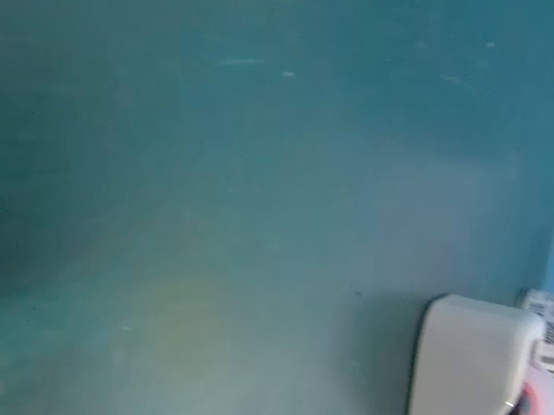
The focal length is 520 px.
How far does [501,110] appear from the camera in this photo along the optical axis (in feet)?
1.181

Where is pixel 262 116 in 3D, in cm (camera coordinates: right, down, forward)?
(-0.6, -2.4, 16.5)

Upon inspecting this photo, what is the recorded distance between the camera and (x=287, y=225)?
0.600 feet

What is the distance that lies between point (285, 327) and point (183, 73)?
0.095 meters

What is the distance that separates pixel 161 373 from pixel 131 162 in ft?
0.183

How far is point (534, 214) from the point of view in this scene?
1.590 ft

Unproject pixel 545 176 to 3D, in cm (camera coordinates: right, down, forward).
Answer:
(21.0, -1.7, 49.9)

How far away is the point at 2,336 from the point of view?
97 mm

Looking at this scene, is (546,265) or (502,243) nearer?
(502,243)

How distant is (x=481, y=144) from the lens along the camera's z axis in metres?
0.341

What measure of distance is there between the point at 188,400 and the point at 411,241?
15.9cm

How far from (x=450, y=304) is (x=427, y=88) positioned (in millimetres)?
114

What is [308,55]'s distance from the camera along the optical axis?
0.596 feet

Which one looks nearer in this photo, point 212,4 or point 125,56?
point 125,56

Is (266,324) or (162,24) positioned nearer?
(162,24)

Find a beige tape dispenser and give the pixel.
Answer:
[458,396]

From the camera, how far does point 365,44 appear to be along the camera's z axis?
21.2 cm

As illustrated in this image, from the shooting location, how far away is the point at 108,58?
0.116 metres
